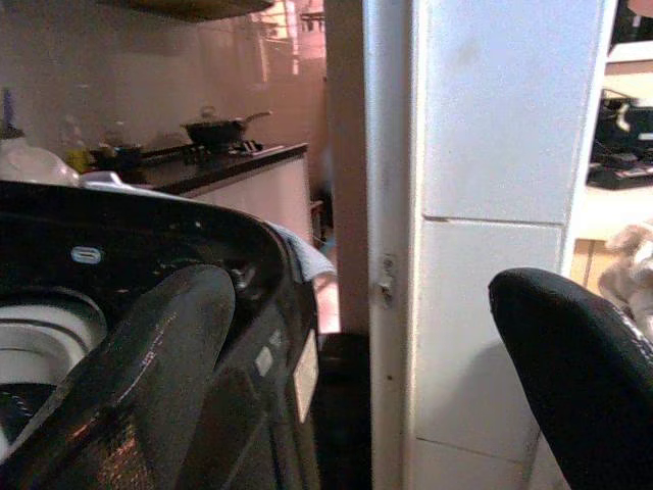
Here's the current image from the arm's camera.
[INFO] the surface at (383,173) depth estimate: 37 cm
[INFO] relative depth the surface at (452,347) wrt the surface at (168,434): 36 cm
[INFO] closer one (the surface at (188,390), the surface at (402,146)): the surface at (188,390)
